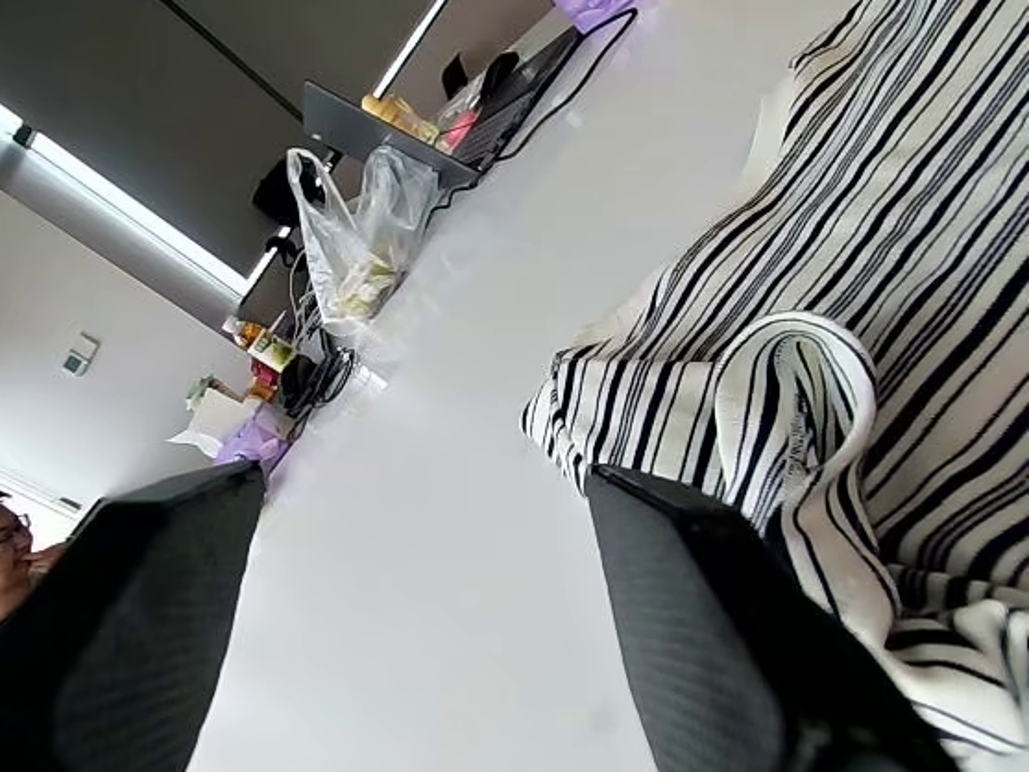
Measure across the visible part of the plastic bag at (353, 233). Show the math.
True span ≈ 17.5 cm
Opposite edges: (305, 244), (426, 218)
Apparent span = √((426 - 305)² + (244 - 218)²) = 124 px
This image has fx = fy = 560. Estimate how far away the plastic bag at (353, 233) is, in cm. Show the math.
Depth = focal length × true span / apparent span = 560 × 17.5 / 124 = 79.0 cm
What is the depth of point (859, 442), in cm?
12.3
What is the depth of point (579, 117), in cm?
52.8
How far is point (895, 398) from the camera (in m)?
0.14
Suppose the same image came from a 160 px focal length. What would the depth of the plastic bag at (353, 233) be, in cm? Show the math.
Depth = focal length × true span / apparent span = 160 × 17.5 / 124 = 22.6 cm
